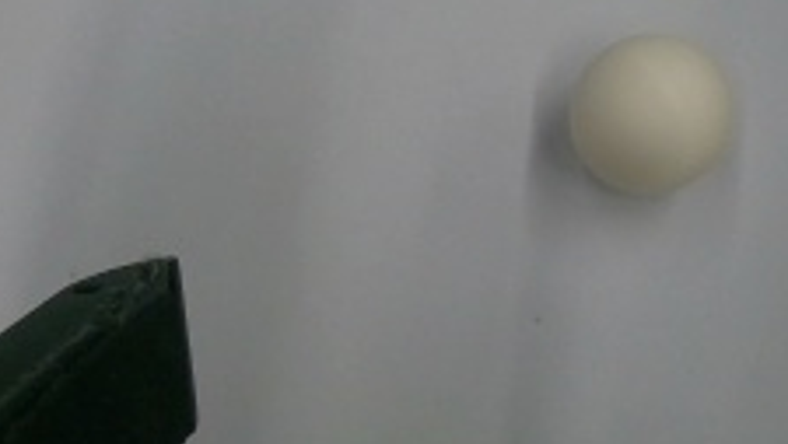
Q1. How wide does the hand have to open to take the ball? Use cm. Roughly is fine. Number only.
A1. 4

